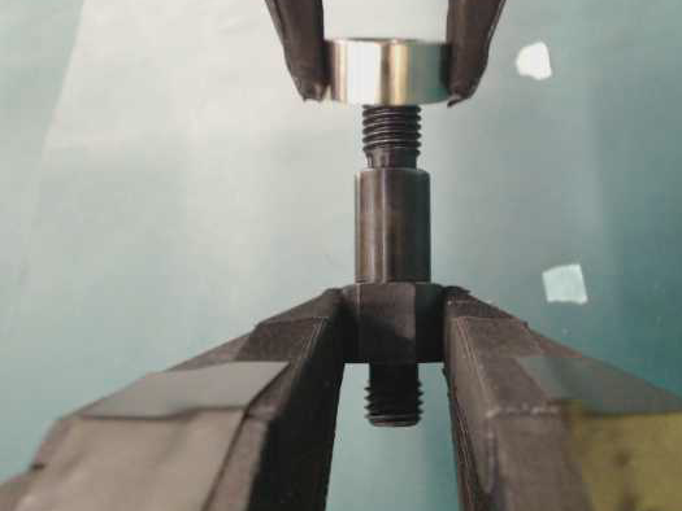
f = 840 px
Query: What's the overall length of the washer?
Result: 1.8 centimeters
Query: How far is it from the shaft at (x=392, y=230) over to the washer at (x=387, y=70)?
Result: 2.4 centimeters
